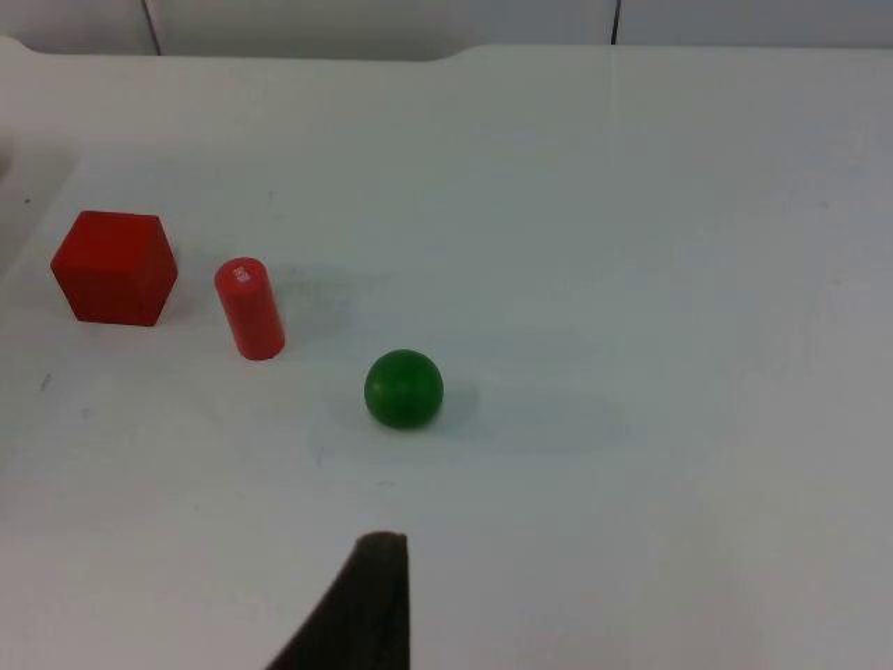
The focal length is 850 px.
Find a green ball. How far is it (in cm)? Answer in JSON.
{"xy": [405, 384], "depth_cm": 44.9}
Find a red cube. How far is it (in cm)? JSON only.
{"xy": [113, 265], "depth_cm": 49.3}
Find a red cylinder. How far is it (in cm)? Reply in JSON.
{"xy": [240, 279], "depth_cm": 46.7}
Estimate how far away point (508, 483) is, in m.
0.448
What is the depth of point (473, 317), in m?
0.528
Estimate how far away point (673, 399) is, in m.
0.483
